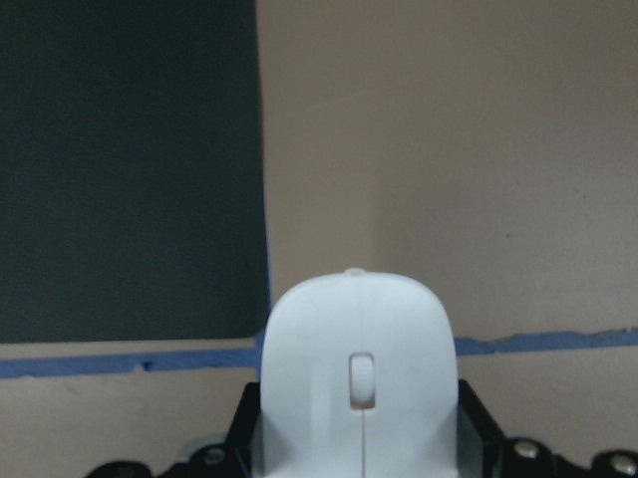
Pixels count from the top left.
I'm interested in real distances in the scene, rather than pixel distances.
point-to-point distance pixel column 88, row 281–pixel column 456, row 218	174 millimeters
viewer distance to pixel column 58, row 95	196 millimeters
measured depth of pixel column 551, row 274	228 millimeters
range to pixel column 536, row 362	236 millimeters
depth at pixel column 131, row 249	213 millimeters
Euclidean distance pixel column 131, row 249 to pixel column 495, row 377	190 millimeters
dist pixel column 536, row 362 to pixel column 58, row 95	257 millimeters
